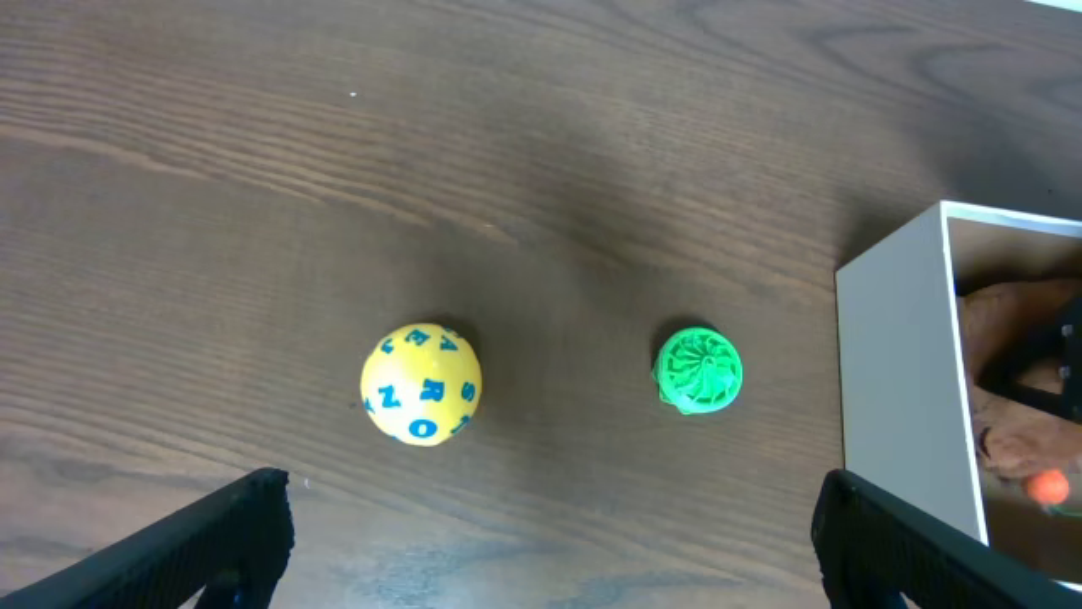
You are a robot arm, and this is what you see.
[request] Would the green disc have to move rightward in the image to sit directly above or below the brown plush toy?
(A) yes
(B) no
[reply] A
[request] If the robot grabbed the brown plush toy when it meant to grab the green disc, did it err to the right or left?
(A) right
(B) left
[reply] A
